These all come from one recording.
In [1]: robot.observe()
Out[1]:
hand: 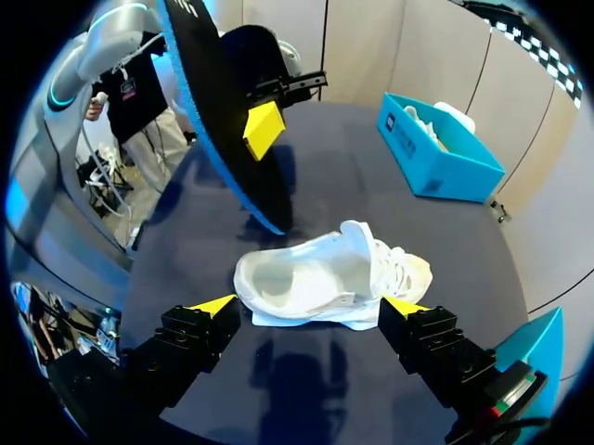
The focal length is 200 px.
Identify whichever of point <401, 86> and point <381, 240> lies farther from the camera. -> point <401, 86>
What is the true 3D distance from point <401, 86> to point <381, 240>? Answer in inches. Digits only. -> 68.4
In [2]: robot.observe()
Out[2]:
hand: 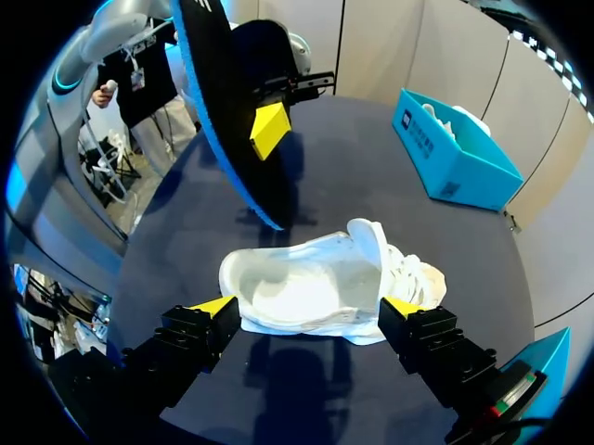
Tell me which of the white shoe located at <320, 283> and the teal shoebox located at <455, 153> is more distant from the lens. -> teal shoebox
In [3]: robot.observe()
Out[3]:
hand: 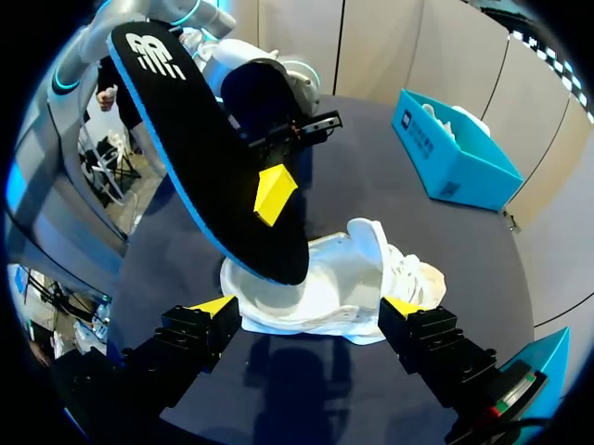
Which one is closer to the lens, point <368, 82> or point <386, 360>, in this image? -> point <386, 360>
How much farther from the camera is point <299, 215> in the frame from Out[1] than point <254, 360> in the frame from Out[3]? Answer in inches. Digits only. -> 6.7
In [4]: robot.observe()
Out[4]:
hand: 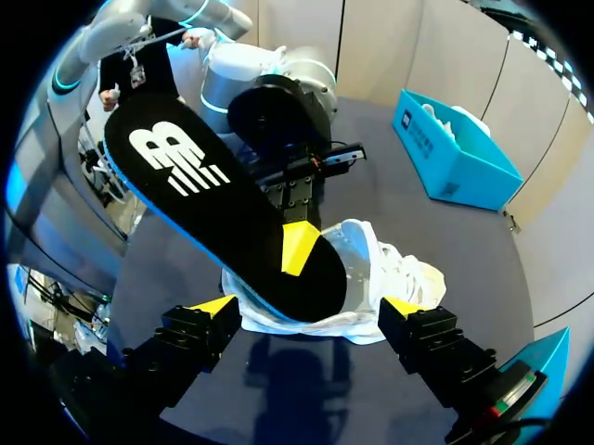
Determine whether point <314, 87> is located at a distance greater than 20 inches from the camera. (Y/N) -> N
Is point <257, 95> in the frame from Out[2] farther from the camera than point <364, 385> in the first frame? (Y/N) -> N
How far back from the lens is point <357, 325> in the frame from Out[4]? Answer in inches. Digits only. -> 7.3
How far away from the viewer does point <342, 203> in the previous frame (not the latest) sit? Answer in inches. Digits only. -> 14.0
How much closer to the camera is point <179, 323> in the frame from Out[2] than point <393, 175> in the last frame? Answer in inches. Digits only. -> 13.5
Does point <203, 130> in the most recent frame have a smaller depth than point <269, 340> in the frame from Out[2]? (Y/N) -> Y
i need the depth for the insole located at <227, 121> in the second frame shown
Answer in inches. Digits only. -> 3.2
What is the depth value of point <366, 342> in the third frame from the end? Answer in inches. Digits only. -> 8.5
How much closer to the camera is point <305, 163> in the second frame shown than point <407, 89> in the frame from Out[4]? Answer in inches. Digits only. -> 32.9
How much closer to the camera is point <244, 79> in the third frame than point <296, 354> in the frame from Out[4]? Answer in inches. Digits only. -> 3.2
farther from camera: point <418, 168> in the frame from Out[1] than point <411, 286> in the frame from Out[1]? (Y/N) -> Y
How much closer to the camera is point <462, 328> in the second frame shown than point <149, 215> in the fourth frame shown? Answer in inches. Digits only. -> 3.8
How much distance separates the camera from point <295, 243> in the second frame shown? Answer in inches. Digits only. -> 12.0
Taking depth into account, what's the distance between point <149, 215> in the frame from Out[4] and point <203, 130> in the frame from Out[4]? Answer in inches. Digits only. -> 14.6
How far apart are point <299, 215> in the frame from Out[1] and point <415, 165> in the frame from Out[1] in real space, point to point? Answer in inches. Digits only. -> 12.2
